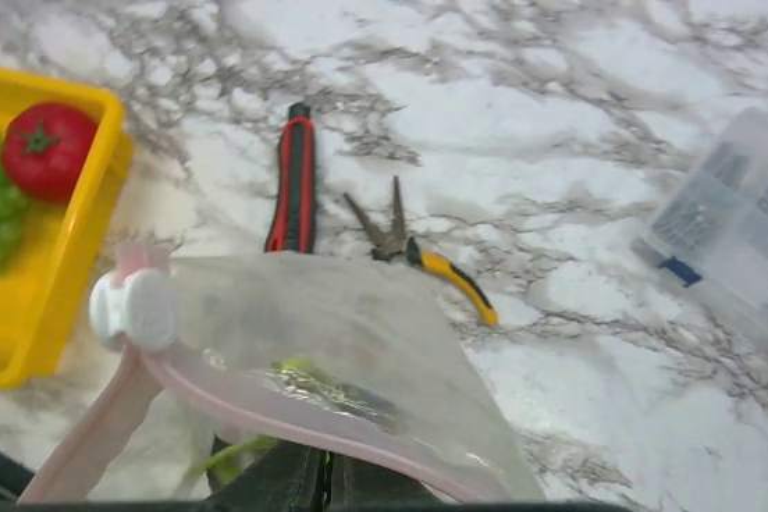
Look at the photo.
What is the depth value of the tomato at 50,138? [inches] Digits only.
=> 16.6
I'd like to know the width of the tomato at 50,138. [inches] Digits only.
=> 2.5
